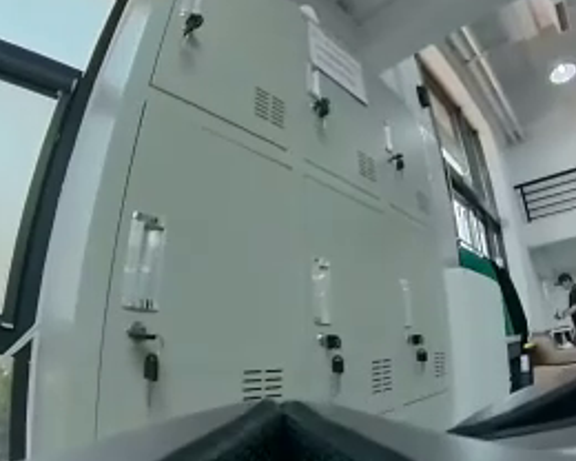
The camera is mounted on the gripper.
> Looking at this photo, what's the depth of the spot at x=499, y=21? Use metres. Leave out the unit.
3.86
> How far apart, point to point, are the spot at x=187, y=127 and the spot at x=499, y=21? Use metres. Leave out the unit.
5.45
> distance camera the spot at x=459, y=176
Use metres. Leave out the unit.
3.91
